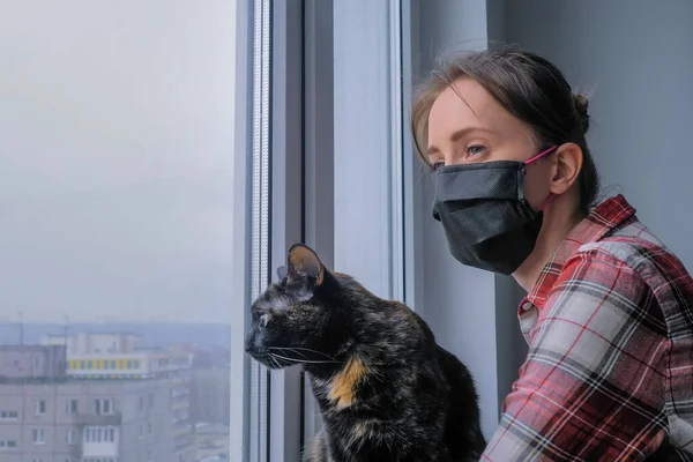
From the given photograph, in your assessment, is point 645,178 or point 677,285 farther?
point 645,178

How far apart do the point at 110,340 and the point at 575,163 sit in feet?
2.01

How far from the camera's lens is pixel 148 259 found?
2.46 feet

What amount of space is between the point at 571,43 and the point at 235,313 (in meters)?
1.30

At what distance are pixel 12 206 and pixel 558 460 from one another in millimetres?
560

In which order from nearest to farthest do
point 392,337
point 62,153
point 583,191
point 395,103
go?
point 62,153 < point 392,337 < point 583,191 < point 395,103

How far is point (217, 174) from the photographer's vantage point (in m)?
0.89

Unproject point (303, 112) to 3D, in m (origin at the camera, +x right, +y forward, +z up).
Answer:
(-0.07, 1.02, 0.19)

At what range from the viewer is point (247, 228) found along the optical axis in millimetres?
933

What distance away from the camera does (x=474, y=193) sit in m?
0.84

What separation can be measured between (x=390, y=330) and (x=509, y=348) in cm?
87

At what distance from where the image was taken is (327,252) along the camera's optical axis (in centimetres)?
104

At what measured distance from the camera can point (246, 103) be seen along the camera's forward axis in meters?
0.95

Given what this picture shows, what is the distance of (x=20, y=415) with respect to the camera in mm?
568

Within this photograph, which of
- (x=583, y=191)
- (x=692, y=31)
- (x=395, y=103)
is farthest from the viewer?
(x=692, y=31)

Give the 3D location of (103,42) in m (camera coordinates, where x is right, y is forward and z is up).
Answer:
(-0.26, 0.70, 0.20)

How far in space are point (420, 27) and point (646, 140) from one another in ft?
2.26

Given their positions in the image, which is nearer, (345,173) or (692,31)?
(345,173)

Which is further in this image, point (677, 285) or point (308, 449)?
point (308, 449)

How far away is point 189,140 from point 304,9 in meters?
0.34

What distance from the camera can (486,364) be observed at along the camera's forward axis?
1.43 m

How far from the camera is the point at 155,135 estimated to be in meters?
0.77

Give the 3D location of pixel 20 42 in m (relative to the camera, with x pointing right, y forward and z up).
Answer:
(-0.30, 0.60, 0.17)
